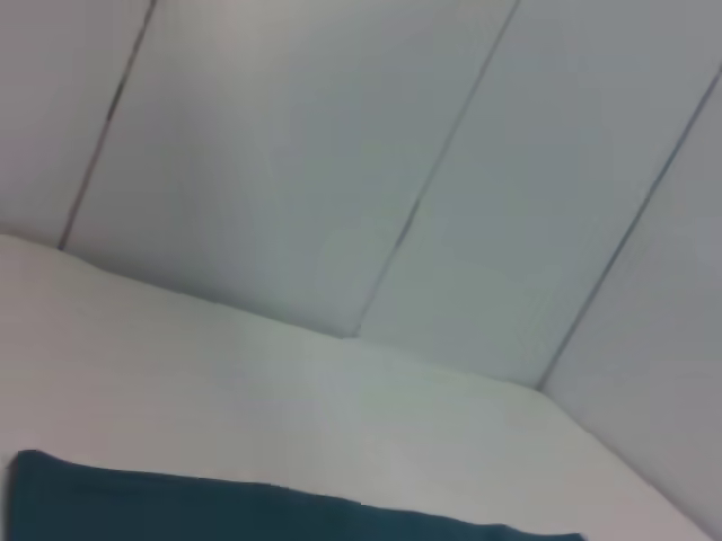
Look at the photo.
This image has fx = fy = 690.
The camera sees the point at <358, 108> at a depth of 85.8 cm.
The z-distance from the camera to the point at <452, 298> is 102.5 cm.
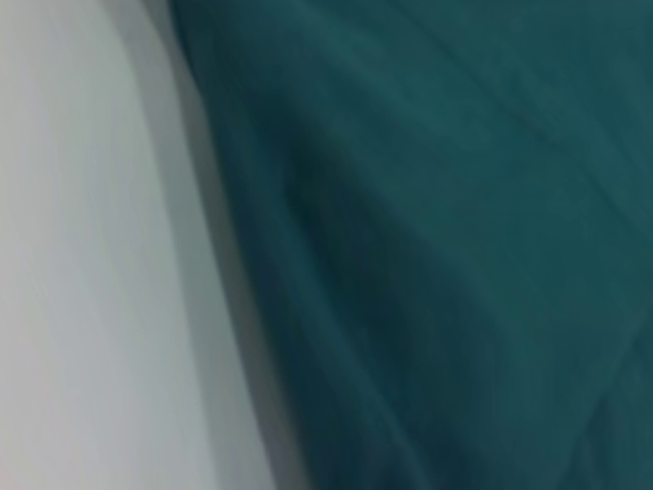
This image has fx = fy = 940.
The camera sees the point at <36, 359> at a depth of 19.3 cm.
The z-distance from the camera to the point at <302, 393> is 21.6 cm.
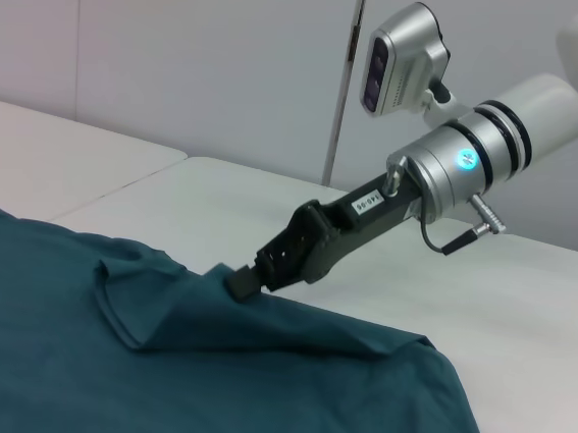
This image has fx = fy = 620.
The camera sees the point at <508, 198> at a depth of 75.8 cm.
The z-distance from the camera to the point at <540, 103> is 44.1 cm.
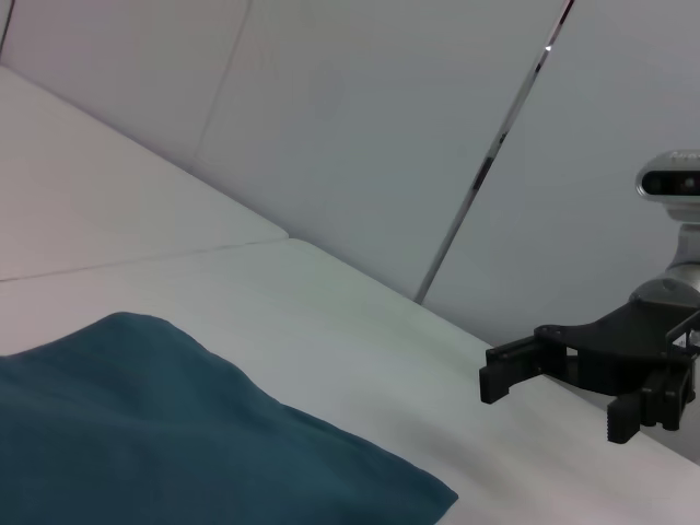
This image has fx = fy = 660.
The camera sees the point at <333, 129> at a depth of 86.3 cm.
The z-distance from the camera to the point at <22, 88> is 100.1 cm.
